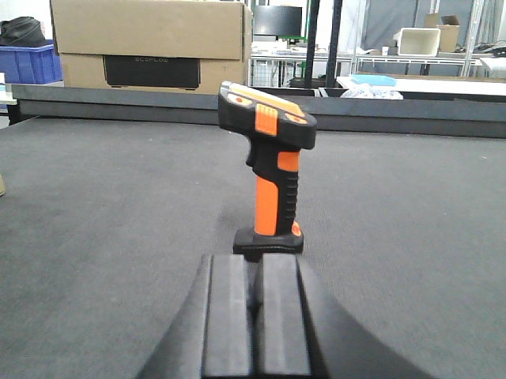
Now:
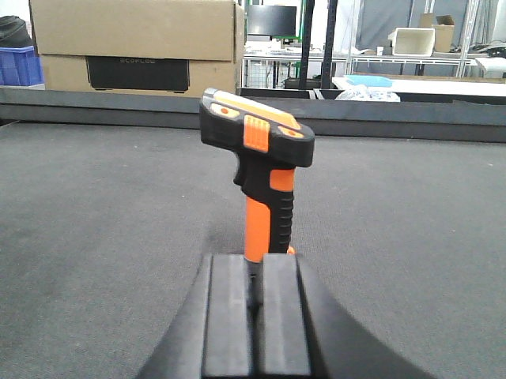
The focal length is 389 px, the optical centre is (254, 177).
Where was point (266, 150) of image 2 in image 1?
[274, 134]
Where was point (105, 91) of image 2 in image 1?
[121, 88]
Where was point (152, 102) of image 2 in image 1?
[165, 98]
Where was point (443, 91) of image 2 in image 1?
[446, 91]
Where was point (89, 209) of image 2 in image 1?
[113, 193]
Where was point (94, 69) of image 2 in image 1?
[110, 68]
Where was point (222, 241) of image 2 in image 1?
[234, 220]
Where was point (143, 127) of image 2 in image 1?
[156, 122]
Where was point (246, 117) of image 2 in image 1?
[257, 105]
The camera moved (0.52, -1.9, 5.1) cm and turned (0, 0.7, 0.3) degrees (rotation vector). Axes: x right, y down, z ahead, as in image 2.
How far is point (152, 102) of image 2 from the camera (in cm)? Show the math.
Match in image 1: (165, 98)
Lens distortion: small
With the camera's turn undone = (165, 98) rotated by (0, -0.7, -0.3) degrees = (160, 98)
Shift in x = 160 - 152 = 8 px, too small to triangulate
Depth by eye ≈ 98.2 cm
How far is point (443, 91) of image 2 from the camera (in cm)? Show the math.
Match in image 1: (446, 91)
Lens distortion: small
With the camera's turn undone = (446, 91) rotated by (0, -0.7, -0.3) degrees = (440, 91)
Shift in x = 440 - 443 = -3 px, too small to triangulate
Depth by eye ≈ 224.1 cm
